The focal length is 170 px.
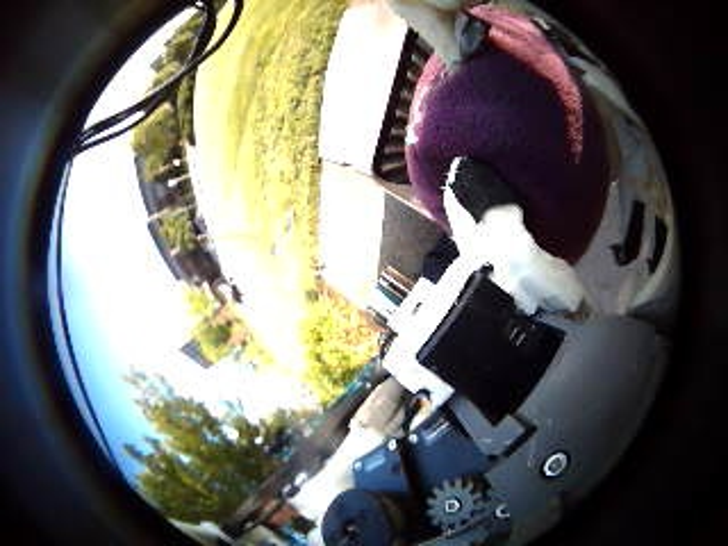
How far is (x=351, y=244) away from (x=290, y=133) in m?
1.22

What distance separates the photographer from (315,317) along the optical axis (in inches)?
82.89

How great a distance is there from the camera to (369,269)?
1.57 metres

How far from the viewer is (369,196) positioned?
3.878ft

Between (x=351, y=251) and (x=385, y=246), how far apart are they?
41.3 centimetres

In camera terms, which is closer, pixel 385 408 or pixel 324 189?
pixel 385 408

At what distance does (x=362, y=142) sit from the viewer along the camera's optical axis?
1.401 feet

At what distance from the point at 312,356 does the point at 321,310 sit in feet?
1.92

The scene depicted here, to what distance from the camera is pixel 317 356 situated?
1817 mm

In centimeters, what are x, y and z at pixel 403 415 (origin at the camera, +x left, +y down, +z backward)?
(-20.5, 73.5, -68.2)

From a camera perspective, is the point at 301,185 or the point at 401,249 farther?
the point at 301,185

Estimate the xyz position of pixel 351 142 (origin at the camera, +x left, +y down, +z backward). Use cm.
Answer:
(3.4, -38.2, -44.9)

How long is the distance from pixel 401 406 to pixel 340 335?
4.373ft

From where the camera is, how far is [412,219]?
41.10 inches

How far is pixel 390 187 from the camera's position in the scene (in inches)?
13.36

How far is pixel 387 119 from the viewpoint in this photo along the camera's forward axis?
9.94 inches

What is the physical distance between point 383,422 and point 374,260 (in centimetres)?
115.3

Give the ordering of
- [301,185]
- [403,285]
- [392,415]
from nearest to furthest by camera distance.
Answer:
1. [403,285]
2. [392,415]
3. [301,185]

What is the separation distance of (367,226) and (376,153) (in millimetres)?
1030

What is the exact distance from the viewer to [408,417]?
0.67m

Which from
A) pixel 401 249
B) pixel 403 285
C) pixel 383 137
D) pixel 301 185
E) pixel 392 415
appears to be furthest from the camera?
pixel 301 185

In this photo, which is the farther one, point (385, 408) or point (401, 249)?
point (401, 249)

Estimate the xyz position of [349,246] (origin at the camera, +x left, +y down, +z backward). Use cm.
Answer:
(12.6, -20.1, -160.0)
